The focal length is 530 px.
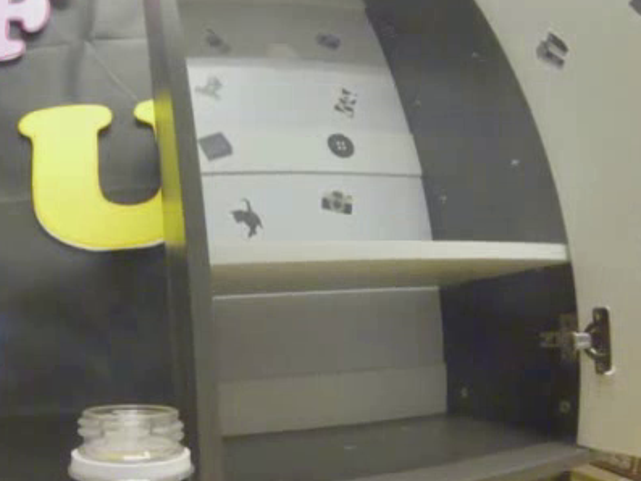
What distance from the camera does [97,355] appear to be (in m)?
0.706

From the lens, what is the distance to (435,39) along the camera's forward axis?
2.245 feet

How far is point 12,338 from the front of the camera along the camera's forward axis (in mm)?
668

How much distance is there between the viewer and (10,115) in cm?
79.6

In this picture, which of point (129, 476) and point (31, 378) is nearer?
point (129, 476)

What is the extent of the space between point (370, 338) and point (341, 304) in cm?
6.4

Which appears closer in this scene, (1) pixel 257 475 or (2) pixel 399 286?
(1) pixel 257 475

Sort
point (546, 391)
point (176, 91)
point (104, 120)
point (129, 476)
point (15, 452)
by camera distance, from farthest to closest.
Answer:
1. point (104, 120)
2. point (15, 452)
3. point (546, 391)
4. point (176, 91)
5. point (129, 476)

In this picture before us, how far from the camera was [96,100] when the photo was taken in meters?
0.856

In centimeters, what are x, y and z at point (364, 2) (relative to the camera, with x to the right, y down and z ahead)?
(12.1, -49.7, 87.0)

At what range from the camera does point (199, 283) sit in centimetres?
33.4

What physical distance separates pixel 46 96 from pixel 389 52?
61.5 centimetres

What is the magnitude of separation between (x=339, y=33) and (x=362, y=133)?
22.9 cm

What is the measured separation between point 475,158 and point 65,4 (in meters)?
0.901

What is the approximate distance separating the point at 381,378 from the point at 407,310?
0.362ft

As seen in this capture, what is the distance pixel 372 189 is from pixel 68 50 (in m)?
0.665

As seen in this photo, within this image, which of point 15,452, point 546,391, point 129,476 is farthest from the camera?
point 15,452

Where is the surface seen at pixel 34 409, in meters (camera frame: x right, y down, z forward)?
(-0.426, 0.287, 0.651)

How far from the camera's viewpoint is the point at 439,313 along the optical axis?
28.36 inches

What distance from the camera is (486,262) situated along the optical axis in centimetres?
46.5

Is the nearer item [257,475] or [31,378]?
[257,475]

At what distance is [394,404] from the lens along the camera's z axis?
0.660m

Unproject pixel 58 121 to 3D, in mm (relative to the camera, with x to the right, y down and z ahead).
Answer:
(-437, -258, 811)
